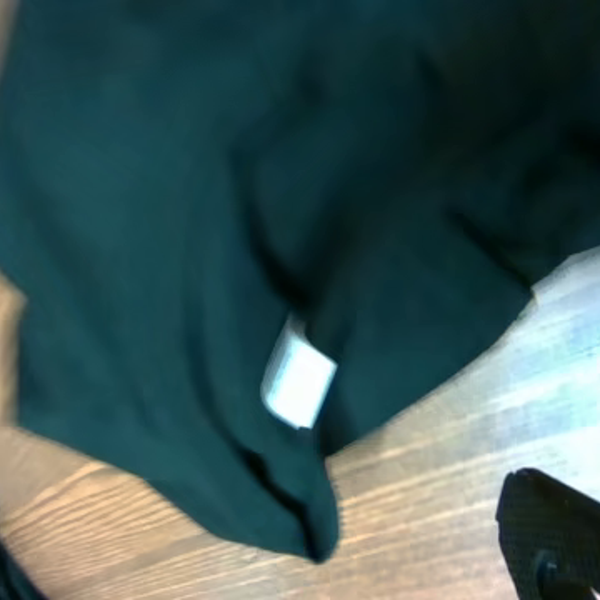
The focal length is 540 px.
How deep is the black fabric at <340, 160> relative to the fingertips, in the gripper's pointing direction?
12.9 centimeters
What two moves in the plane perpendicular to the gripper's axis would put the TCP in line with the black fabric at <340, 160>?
3.4 centimeters to the right and 3.5 centimeters up
